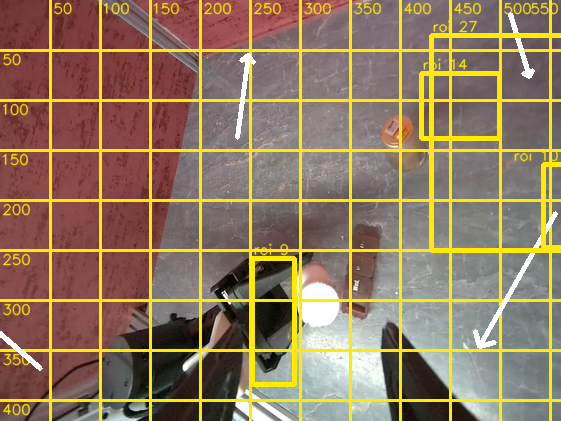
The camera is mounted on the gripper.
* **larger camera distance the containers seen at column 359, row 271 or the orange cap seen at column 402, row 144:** containers
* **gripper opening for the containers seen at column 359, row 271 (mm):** 41
